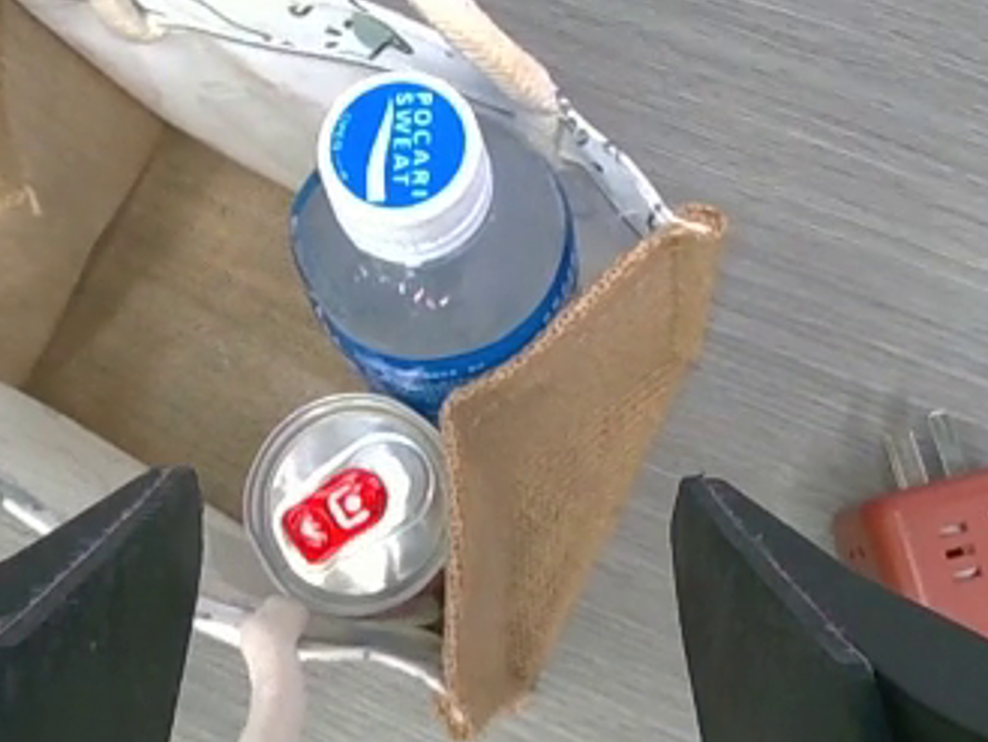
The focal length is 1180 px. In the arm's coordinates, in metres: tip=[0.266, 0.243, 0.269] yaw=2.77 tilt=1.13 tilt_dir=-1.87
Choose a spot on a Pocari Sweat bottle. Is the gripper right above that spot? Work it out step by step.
Pocari Sweat bottle: pixel (433, 244)
Spot straight below the gripper: (545, 601)
Offset right in the image ≈ -0.009 m
Offset up in the image ≈ 0.056 m
Image right, in the arm's axes = (cos(yaw), sin(yaw)) = (cos(2.77), sin(2.77)) = (-0.932, 0.363)
Image up, in the arm's axes = (-sin(yaw), cos(yaw)) = (-0.363, -0.932)
Move = offset right · image right + offset up · image up = -0.009 · (-0.932, 0.363) + 0.056 · (-0.363, -0.932) = (-0.012, -0.055) m
Goal = tip + move = (0.266, 0.243) + (-0.012, -0.055) = (0.254, 0.188) m
Distance to move = √((-0.012)² + (-0.055)²) = 0.056 m
Lined up (within 0.02 m)? 0.056 ≥ 0.02, so no
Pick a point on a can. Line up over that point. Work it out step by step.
Can: pixel (346, 494)
Spot straight below the gripper: (545, 601)
Offset right in the image ≈ -0.038 m
Offset up in the image ≈ 0.018 m
Image right, in the arm's axes = (cos(yaw), sin(yaw)) = (cos(2.77), sin(2.77)) = (-0.932, 0.363)
Image up, in the arm's axes = (-sin(yaw), cos(yaw)) = (-0.363, -0.932)
Move = offset right · image right + offset up · image up = -0.038 · (-0.932, 0.363) + 0.018 · (-0.363, -0.932) = (0.029, -0.031) m
Goal = tip + move = (0.266, 0.243) + (0.029, -0.031) = (0.295, 0.212) m
Distance to move = √(0.029² + (-0.031)²) = 0.042 m
Lined up before moving (within 0.02 m)? 0.042 ≥ 0.02, so no
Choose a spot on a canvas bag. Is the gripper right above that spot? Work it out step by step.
Canvas bag: pixel (154, 289)
Spot straight below the gripper: (545, 601)
Offset right in the image ≈ -0.139 m
Offset up in the image ≈ 0.110 m
Image right, in the arm's axes = (cos(yaw), sin(yaw)) = (cos(2.77), sin(2.77)) = (-0.932, 0.363)
Image up, in the arm's axes = (-sin(yaw), cos(yaw)) = (-0.363, -0.932)
Move = offset right · image right + offset up · image up = -0.139 · (-0.932, 0.363) + 0.110 · (-0.363, -0.932) = (0.090, -0.153) m
Goal = tip + move = (0.266, 0.243) + (0.090, -0.153) = (0.356, 0.090) m
Distance to move = √(0.090² + (-0.153)²) = 0.178 m
Lined up (within 0.02 m)? 0.178 ≥ 0.02, so no
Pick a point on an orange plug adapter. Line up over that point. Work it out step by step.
Orange plug adapter: pixel (980, 545)
Spot straight below the gripper: (545, 601)
Offset right in the image ≈ 0.123 m
Offset up in the image ≈ 0.014 m
Image right, in the arm's axes = (cos(yaw), sin(yaw)) = (cos(2.77), sin(2.77)) = (-0.932, 0.363)
Image up, in the arm's axes = (-sin(yaw), cos(yaw)) = (-0.363, -0.932)
Move = offset right · image right + offset up · image up = 0.123 · (-0.932, 0.363) + 0.014 · (-0.363, -0.932) = (-0.120, 0.032) m
Goal = tip + move = (0.266, 0.243) + (-0.120, 0.032) = (0.146, 0.275) m
Distance to move = √((-0.120)² + 0.032²) = 0.124 m
Lined up before moving (within 0.02 m)? 0.124 ≥ 0.02, so no
